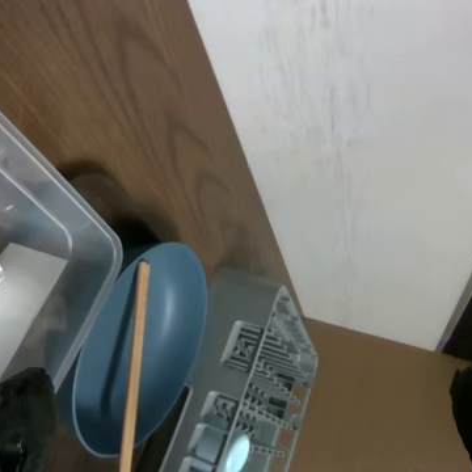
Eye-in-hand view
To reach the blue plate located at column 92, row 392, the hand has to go left.
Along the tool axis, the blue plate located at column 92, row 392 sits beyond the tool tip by 23 cm.
